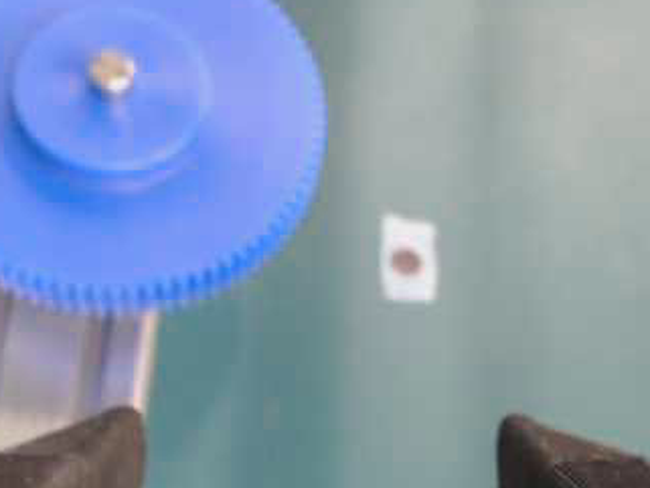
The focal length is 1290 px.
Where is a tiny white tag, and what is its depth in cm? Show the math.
Location: (408, 246)
Opposite edges: (381, 259), (436, 259)
Size in pixels = 436 - 381 = 55 px
True size ≈ 1.9 cm
Distance = focal length × true size / size in pixels = 1290 × 1.9 / 55 = 44.6 cm
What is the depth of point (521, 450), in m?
0.150
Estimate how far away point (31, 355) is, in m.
0.380
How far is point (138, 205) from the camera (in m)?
0.364
